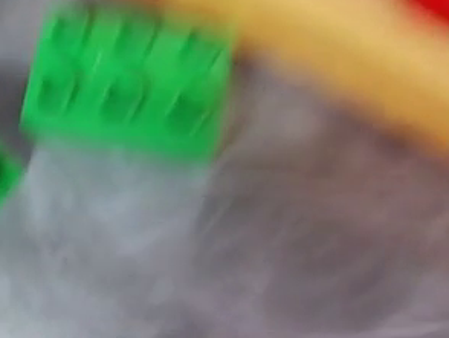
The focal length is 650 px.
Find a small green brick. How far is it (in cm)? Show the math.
Position in the image: (122, 78)
Edge pixels: (32, 64), (227, 95)
Span in pixels = sqrt((227 - 32)^2 + (95 - 64)^2) = 197 px
Physical span: about 4.8 cm
Distance from the camera = focal length * physical span / span in pixels = 650 * 4.8 / 197 = 15.8 cm
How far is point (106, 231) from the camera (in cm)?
16.8
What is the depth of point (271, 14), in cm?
12.9
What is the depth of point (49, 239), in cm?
16.9
